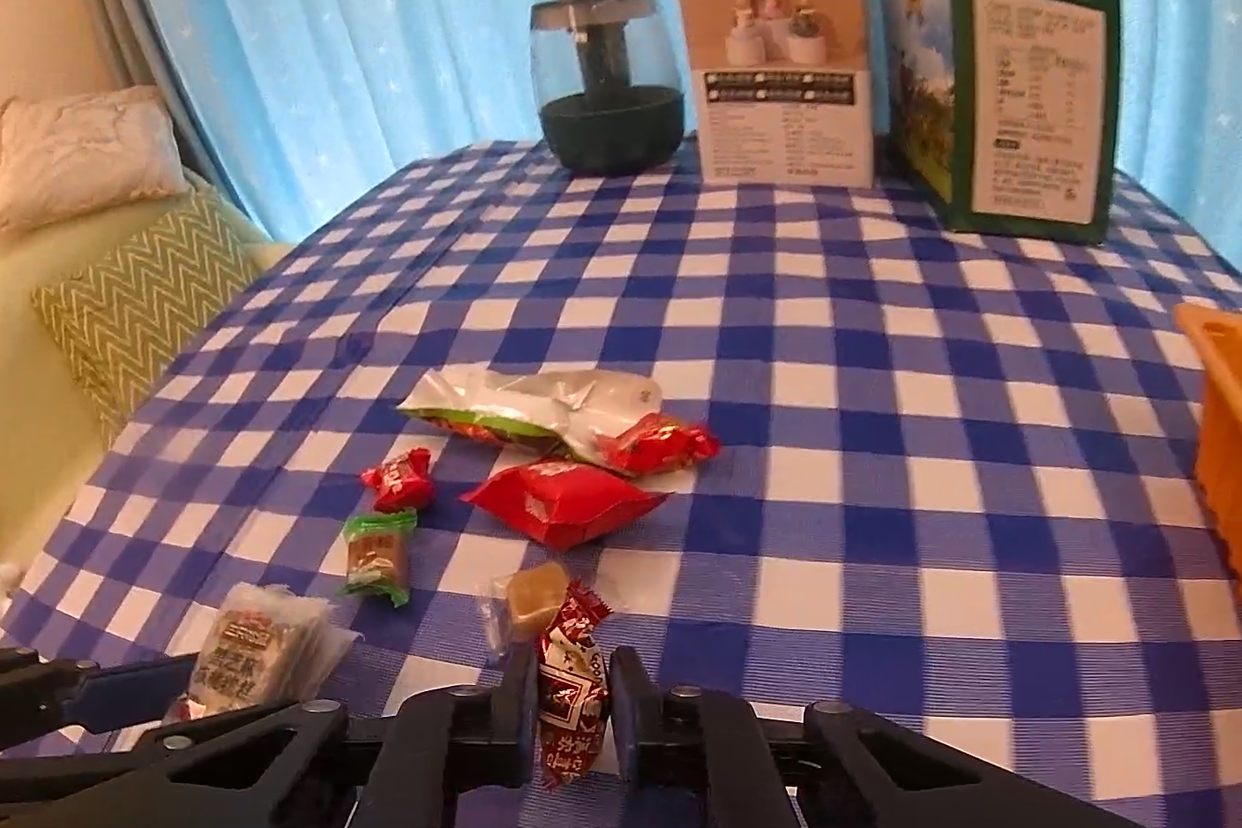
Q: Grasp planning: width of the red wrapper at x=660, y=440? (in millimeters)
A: 23 mm
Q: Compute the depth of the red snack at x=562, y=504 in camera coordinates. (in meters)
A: 0.22 m
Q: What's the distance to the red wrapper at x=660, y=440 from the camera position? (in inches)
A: 10 in
